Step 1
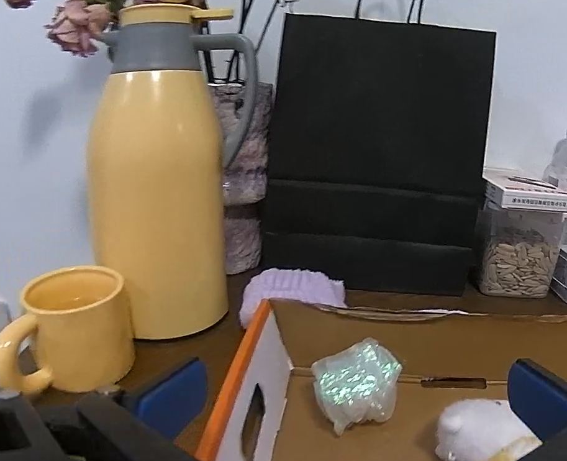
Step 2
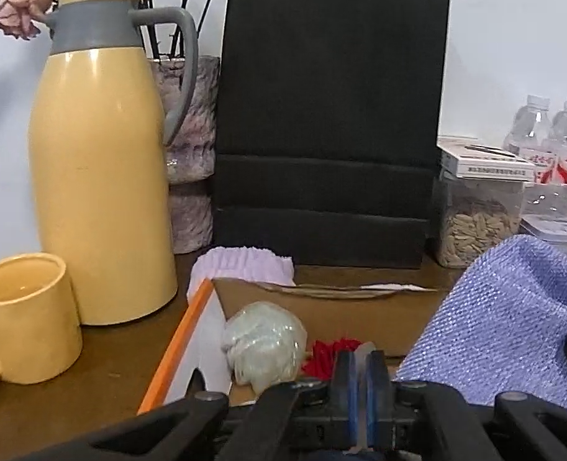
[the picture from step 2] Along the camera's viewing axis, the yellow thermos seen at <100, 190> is 0.376 meters out.
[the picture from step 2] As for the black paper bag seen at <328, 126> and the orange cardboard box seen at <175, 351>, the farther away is the black paper bag.
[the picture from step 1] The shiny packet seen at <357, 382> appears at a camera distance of 0.296 meters.
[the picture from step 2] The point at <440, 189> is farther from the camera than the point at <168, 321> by 0.103 meters.
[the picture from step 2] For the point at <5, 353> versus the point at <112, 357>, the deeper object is the point at <112, 357>.
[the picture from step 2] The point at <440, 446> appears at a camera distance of 0.072 meters.
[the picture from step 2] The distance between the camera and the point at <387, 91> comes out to 0.483 meters.
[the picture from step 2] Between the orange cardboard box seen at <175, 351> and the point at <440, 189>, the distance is 0.385 meters.
